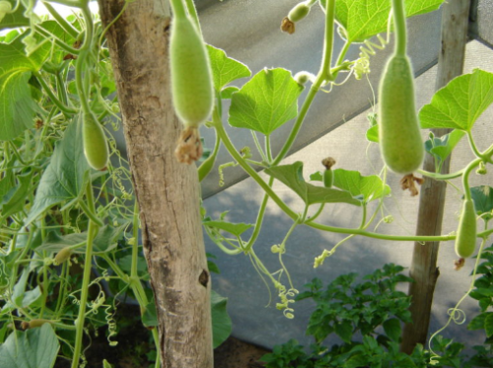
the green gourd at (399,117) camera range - 0.566m
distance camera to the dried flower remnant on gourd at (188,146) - 0.622m
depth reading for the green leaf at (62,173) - 0.988m
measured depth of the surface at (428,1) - 0.850m
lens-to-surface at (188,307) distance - 0.955m
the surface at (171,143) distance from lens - 0.861m
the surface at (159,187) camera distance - 0.882m
